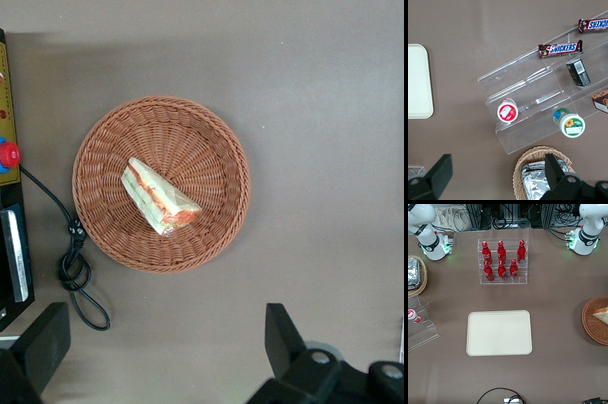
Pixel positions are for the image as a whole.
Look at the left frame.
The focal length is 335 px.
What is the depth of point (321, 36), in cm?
55.6
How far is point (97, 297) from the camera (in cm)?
64.2
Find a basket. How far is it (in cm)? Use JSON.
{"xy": [219, 137], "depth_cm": 54.2}
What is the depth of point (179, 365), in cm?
66.3
